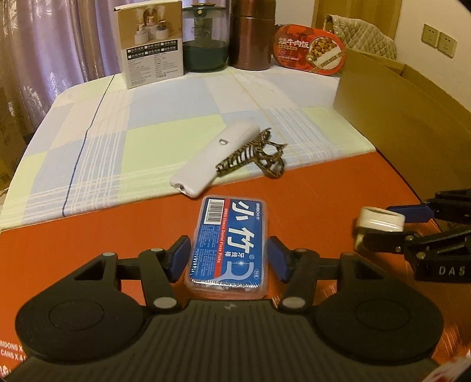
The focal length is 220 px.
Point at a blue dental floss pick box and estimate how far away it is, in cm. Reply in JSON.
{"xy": [228, 245], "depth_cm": 13.8}
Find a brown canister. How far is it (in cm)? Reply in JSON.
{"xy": [253, 35], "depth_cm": 42.7}
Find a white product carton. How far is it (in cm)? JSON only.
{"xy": [152, 44], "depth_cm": 35.7}
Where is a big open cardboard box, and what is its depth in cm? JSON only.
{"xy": [406, 123], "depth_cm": 22.7}
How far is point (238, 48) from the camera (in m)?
0.46
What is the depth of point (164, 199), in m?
0.22
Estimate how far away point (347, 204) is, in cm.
22.9
